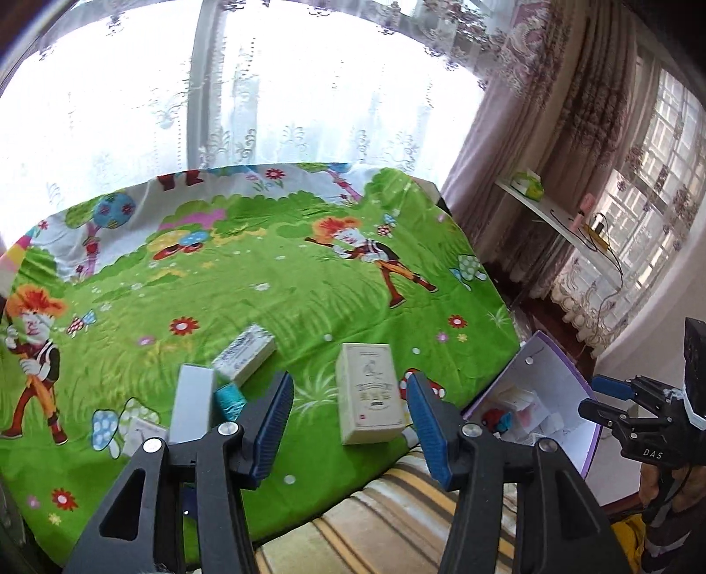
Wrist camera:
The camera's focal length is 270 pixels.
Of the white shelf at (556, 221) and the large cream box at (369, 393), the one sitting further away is the white shelf.
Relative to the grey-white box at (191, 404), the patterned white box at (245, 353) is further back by 0.069 m.
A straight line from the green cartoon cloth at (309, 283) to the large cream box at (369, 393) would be 0.211 m long.
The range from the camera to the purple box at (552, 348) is 0.426 m.
